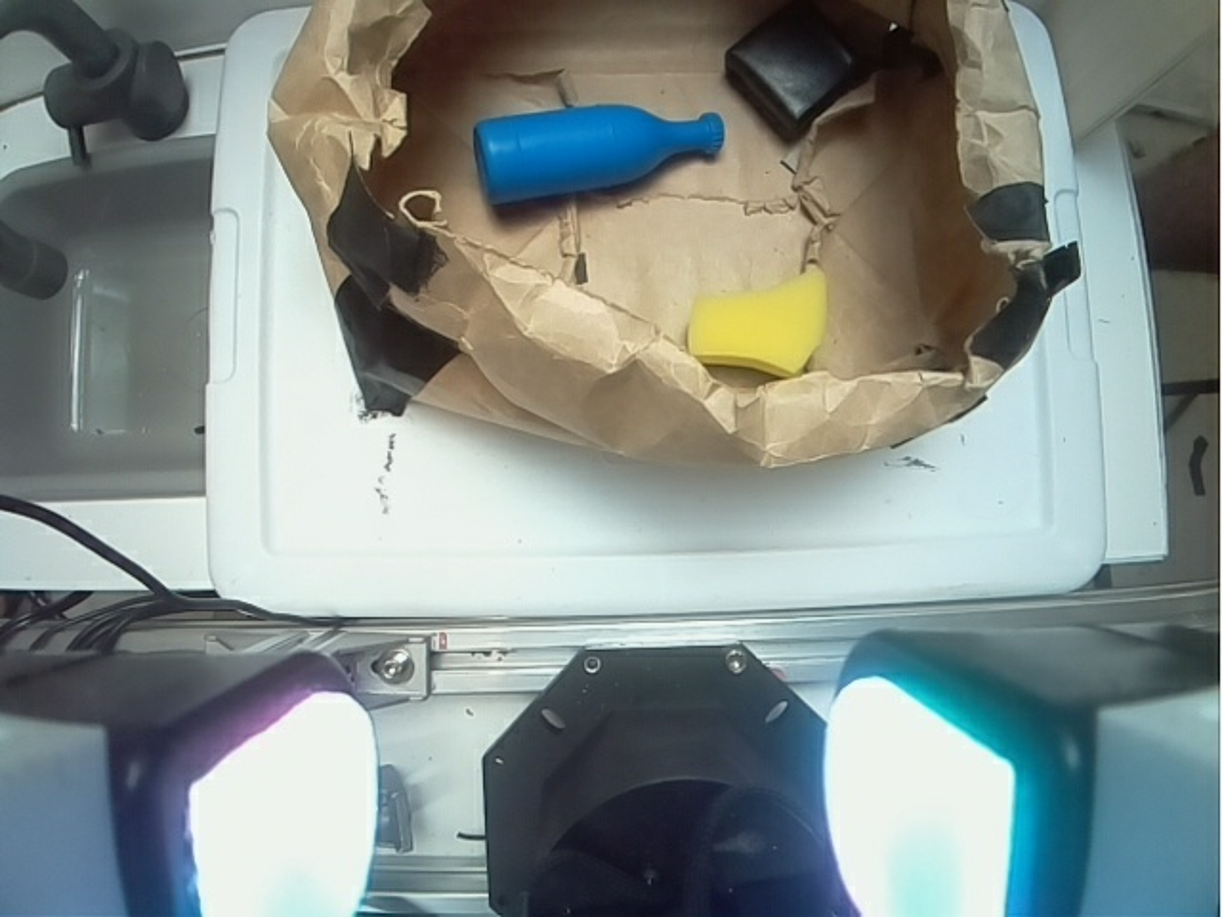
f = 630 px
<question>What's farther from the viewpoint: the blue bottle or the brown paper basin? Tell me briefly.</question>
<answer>The blue bottle is further away.</answer>
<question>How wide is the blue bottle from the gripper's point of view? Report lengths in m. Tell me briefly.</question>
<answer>It measures about 0.035 m.</answer>
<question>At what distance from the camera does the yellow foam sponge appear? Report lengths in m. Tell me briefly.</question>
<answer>0.255 m, roughly.</answer>
